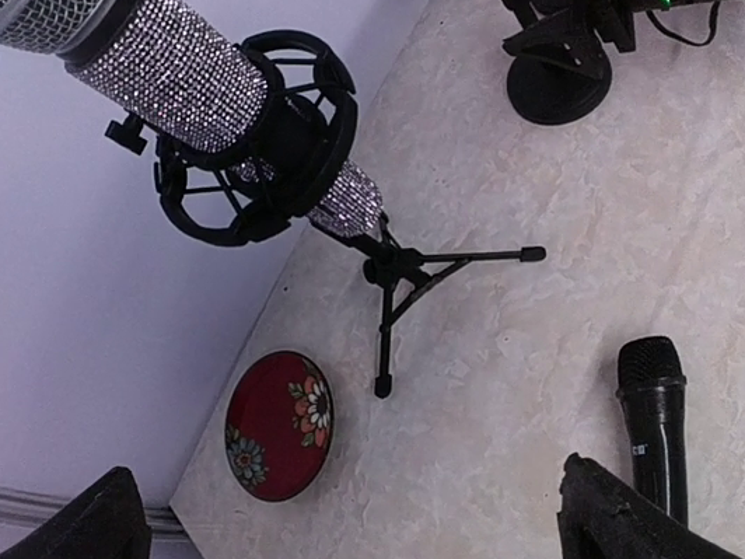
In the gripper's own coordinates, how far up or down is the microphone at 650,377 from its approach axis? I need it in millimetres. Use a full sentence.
The up/down offset of the microphone at 650,377 from the tool axis, in gripper coordinates, is 99 mm down.

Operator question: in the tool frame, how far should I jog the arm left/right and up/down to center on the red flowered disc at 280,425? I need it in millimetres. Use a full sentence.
In the gripper frame, pointing the fingers straight at the red flowered disc at 280,425 calls for a shift of 68 mm left and 294 mm down.

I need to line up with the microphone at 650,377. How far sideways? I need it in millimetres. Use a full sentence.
The off-center distance of the microphone at 650,377 from the gripper centerline is 190 mm right.

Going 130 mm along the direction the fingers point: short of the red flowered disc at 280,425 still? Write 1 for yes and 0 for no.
1

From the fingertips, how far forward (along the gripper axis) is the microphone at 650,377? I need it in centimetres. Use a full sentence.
Ignoring sideways offset, the microphone at 650,377 is ahead of the fingertips along the gripper's axis by 13.8 cm.

